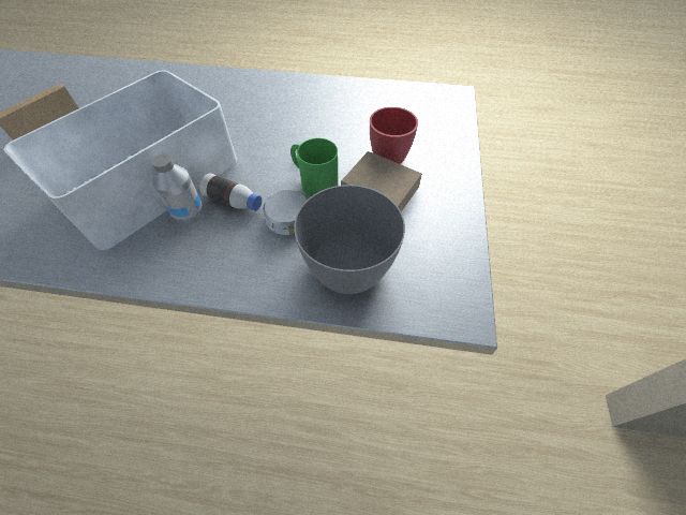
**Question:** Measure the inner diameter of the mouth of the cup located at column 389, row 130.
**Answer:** 87 millimeters

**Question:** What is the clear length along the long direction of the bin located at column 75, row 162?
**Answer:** 306 millimeters

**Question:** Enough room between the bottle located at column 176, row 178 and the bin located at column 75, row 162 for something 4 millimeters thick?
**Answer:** yes

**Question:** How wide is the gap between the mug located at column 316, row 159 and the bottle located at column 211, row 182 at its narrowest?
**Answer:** 83 millimeters

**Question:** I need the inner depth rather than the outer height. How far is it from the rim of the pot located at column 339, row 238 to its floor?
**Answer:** 98 millimeters

